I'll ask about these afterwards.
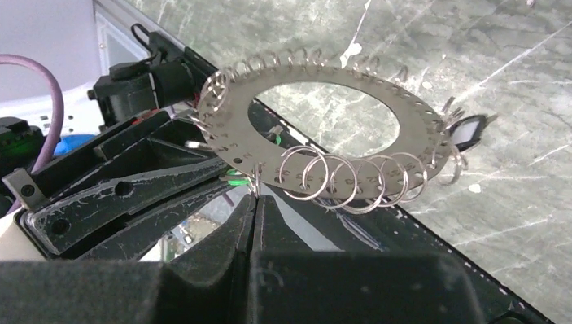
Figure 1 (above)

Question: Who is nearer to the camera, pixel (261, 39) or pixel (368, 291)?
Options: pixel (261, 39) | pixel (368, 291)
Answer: pixel (368, 291)

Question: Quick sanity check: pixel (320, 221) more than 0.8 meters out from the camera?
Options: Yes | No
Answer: No

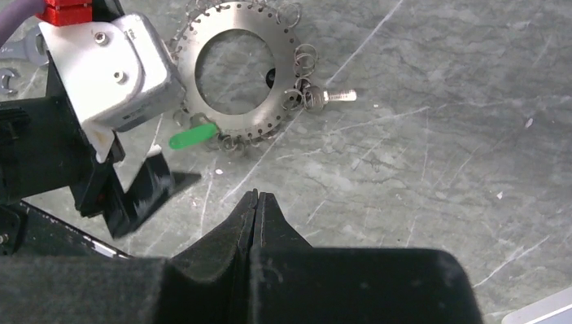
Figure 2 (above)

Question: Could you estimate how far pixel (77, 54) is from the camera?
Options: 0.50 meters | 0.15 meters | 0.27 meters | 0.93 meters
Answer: 0.15 meters

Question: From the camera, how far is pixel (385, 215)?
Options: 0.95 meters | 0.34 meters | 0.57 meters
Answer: 0.34 meters

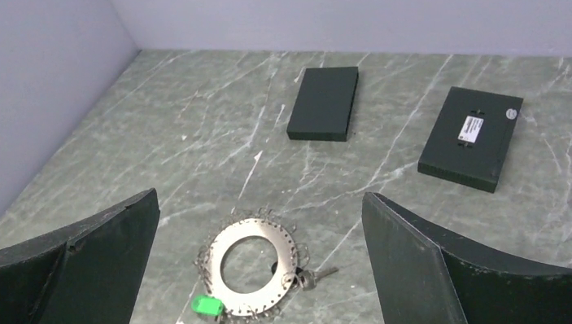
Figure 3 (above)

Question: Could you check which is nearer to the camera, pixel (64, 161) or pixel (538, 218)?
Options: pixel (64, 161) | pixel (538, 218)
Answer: pixel (538, 218)

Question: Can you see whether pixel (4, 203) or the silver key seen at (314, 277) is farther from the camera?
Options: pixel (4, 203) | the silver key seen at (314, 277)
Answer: pixel (4, 203)

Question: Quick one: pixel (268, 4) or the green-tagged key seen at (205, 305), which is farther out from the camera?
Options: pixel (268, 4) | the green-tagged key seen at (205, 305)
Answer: pixel (268, 4)

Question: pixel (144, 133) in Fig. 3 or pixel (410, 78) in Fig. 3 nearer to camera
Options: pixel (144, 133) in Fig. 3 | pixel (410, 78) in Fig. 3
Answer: pixel (410, 78) in Fig. 3

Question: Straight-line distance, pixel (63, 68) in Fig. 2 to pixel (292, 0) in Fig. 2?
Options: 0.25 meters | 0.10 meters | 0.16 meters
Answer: 0.25 meters

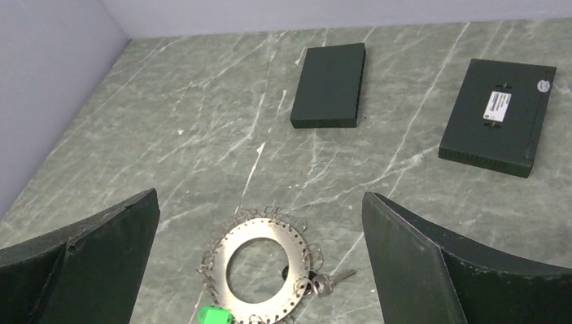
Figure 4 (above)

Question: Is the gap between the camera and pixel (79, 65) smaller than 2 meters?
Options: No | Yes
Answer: Yes

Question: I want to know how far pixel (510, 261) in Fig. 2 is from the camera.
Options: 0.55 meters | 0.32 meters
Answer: 0.32 meters

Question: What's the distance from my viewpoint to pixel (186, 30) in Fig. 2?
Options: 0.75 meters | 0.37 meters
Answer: 0.37 meters

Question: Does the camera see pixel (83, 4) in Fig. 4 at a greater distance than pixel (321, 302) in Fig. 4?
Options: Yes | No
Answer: Yes

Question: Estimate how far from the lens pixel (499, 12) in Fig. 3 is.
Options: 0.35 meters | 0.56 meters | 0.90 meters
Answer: 0.56 meters

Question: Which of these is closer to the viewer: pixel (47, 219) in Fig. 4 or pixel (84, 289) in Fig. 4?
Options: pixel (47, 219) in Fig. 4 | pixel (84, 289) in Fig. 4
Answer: pixel (84, 289) in Fig. 4

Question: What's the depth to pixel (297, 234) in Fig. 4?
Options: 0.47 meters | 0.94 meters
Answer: 0.47 meters

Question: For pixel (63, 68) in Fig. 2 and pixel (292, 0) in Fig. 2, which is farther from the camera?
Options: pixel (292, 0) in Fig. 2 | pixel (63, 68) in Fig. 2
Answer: pixel (292, 0) in Fig. 2

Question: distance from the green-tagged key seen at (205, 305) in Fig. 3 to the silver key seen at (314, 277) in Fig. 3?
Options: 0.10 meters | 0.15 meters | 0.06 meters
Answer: 0.15 meters

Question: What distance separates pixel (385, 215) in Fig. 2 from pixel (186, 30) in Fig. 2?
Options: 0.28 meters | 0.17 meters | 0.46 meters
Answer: 0.28 meters

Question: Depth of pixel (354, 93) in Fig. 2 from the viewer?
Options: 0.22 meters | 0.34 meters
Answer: 0.34 meters

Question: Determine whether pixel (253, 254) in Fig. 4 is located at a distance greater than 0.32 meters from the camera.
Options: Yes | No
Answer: Yes

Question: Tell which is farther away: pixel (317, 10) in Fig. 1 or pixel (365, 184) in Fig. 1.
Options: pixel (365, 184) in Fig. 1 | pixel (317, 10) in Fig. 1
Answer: pixel (317, 10) in Fig. 1

